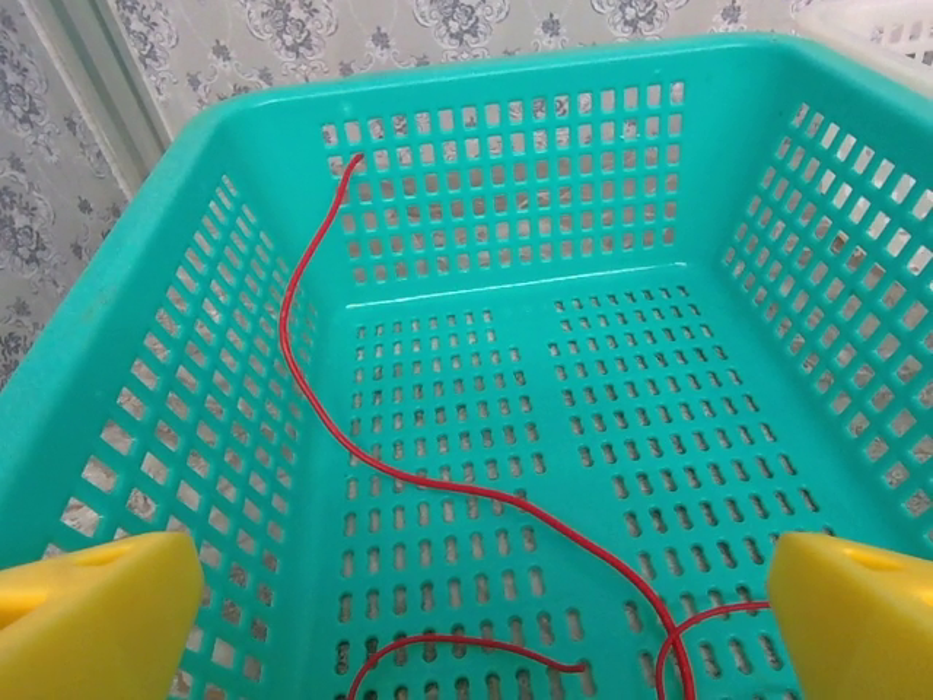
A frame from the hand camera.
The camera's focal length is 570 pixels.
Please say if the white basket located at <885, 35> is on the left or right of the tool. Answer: right
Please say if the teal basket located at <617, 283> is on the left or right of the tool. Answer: right
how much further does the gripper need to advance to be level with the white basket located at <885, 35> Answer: approximately 26 cm
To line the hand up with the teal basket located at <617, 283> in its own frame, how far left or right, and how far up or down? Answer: right 7 cm, down 2 cm
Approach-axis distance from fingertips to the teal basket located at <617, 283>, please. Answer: approximately 21 cm
